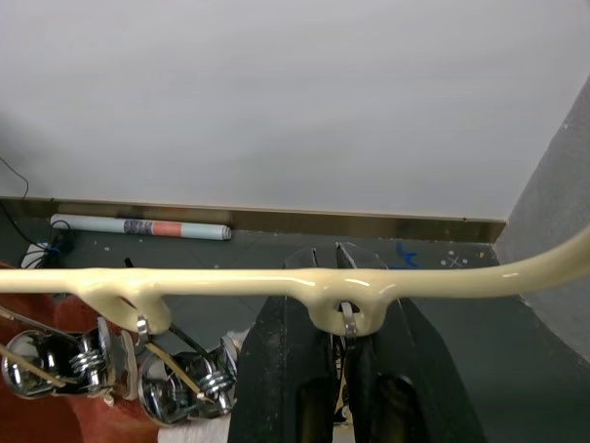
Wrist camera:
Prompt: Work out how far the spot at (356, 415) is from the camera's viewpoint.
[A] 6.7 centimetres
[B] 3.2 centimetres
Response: [A] 6.7 centimetres

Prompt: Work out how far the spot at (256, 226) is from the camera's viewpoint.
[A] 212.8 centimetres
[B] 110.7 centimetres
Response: [B] 110.7 centimetres

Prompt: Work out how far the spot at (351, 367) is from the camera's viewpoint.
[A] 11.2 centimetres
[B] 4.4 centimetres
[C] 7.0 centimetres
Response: [C] 7.0 centimetres

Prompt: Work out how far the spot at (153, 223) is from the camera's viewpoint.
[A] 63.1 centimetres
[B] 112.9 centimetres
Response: [B] 112.9 centimetres

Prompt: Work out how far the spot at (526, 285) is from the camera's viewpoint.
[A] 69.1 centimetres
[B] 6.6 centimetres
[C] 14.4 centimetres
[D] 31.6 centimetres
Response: [B] 6.6 centimetres

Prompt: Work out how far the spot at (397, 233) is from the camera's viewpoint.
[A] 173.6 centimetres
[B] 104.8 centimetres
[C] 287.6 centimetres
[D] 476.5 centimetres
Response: [B] 104.8 centimetres

